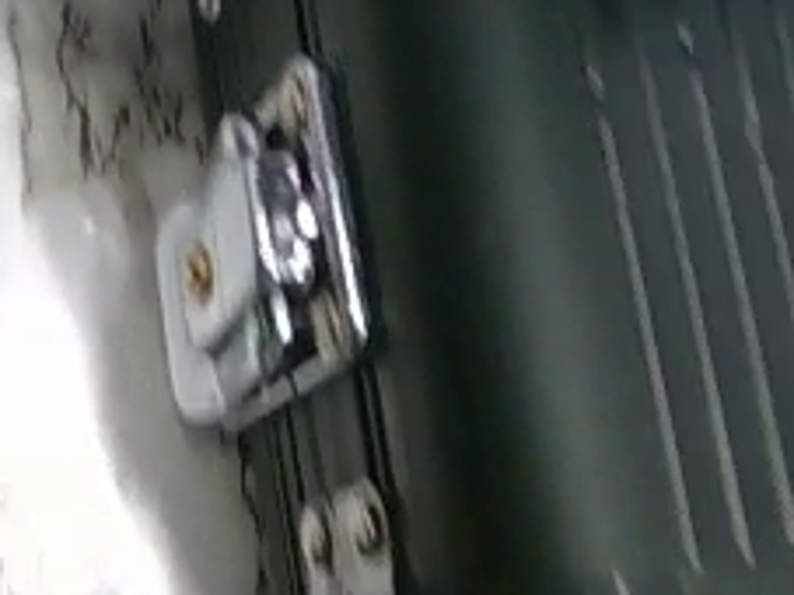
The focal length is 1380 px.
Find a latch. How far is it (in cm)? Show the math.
Position in the image: (260, 267)
Endpoints: (236, 112), (278, 406)
Apparent size = √((278 - 236)² + (406 - 112)²) = 297 px
Real size ≈ 2.9 cm
Distance from the camera = focal length × real size / apparent size = 1380 × 2.9 / 297 = 13.5 cm
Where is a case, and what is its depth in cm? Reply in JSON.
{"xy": [757, 36], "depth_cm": 12.0}
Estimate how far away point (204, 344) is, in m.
0.150
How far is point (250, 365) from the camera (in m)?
0.138
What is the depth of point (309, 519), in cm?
13.8
